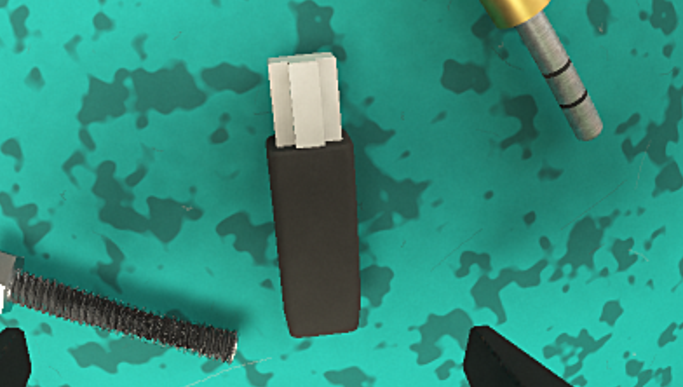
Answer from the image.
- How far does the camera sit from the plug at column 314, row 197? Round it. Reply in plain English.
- It's 4 in away.
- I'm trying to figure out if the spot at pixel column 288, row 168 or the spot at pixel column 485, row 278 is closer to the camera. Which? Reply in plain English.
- the spot at pixel column 288, row 168
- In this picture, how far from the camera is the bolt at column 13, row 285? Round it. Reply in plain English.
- Estimated at 4 in.
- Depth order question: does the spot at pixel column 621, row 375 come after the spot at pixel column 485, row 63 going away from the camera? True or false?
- True
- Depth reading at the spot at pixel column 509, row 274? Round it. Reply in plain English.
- Around 5 in.
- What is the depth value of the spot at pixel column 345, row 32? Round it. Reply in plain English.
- It's 4 in away.
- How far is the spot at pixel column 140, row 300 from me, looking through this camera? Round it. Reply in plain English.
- Depth: 5 in.
